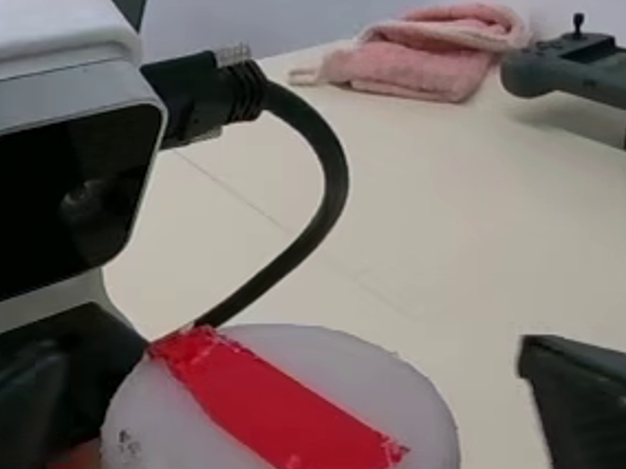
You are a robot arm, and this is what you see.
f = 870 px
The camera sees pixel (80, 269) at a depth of 15.8 cm.
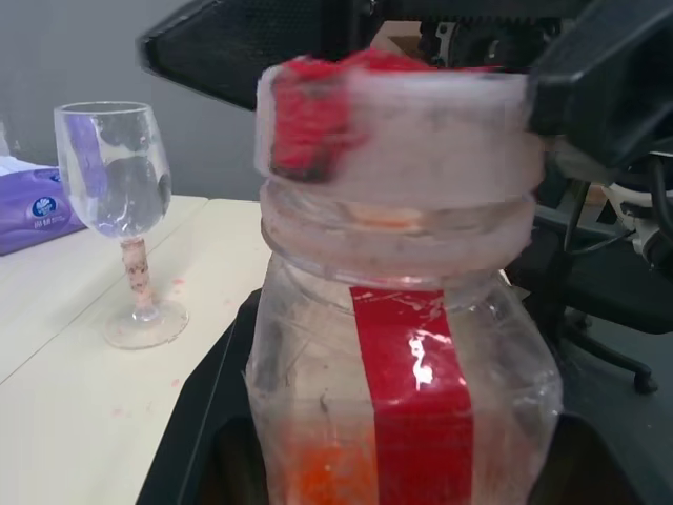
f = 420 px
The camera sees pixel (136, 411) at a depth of 28.1 cm.
